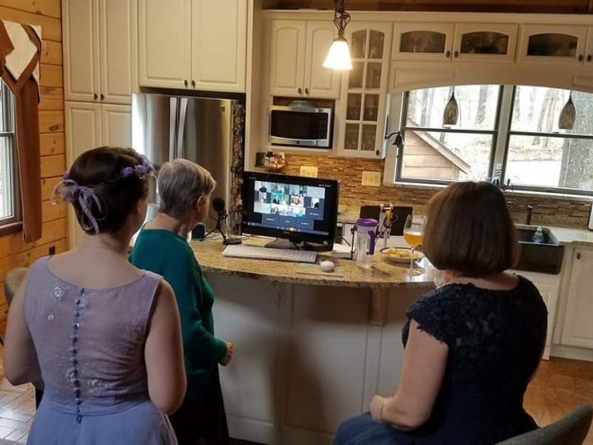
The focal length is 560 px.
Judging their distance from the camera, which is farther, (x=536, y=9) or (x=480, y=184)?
(x=536, y=9)

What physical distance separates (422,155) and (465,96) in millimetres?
554

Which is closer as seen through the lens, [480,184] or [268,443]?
[480,184]

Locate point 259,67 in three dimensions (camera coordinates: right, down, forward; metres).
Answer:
(-0.28, -1.16, 4.16)

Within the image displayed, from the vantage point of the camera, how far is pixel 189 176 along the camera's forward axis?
1.76 m

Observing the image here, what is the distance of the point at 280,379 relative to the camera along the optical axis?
2.56 m

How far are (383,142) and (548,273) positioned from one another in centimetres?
146

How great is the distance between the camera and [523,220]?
423cm

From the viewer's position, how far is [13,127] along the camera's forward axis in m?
3.83

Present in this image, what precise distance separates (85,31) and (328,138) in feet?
6.58

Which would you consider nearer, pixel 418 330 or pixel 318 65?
pixel 418 330

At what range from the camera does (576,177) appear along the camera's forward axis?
4.31 meters

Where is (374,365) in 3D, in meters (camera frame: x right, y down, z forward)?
(0.34, 0.63, 2.46)

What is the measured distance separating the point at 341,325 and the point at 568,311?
2177mm

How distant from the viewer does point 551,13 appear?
4.06 meters

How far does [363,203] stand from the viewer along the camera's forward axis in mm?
4452

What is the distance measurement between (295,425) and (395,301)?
0.77m

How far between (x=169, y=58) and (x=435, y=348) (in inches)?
136

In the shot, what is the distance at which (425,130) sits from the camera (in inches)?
176

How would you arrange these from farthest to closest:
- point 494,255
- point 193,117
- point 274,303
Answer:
point 193,117 > point 274,303 > point 494,255

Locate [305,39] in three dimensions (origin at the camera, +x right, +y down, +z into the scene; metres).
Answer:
(0.07, -1.34, 4.09)

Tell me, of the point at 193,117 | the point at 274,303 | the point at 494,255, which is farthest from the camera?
the point at 193,117

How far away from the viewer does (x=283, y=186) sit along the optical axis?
259 centimetres
